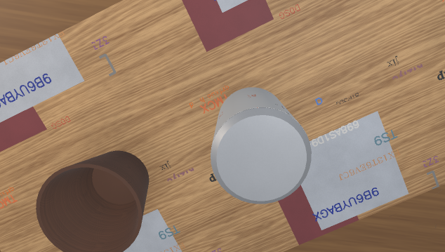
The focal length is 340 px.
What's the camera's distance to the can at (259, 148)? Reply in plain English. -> It's about 21.6 cm away.
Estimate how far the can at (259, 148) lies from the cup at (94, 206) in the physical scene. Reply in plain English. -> Somewhere around 20.5 cm.
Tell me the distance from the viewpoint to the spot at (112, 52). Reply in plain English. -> The camera is 32.6 cm from the spot at (112, 52).
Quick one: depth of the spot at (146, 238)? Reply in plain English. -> About 36.9 cm from the camera.
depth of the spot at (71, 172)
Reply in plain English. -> Close to 30.2 cm.
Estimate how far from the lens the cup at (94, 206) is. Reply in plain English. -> That's 34.1 cm.
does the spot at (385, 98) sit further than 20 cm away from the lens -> Yep.
